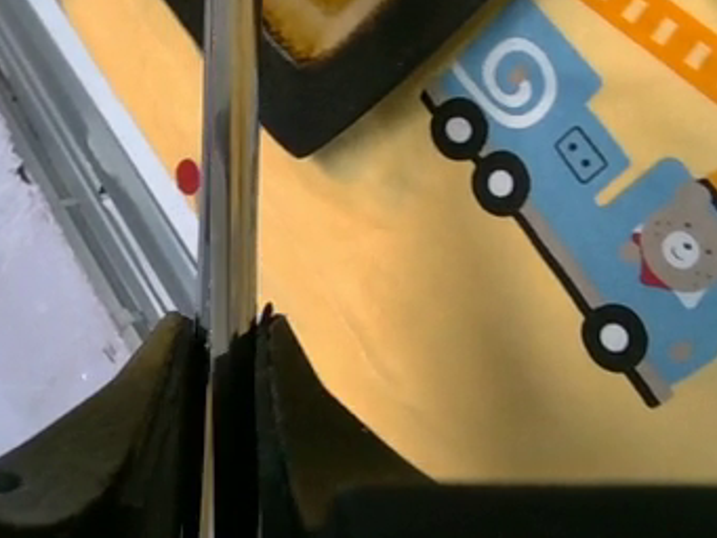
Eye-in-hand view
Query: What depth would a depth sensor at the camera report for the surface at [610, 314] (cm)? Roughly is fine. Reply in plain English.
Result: Its depth is about 25cm.
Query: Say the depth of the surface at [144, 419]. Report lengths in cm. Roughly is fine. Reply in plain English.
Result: The depth is 9cm.
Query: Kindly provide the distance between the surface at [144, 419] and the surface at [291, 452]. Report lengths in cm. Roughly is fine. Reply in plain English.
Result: My estimate is 2cm.
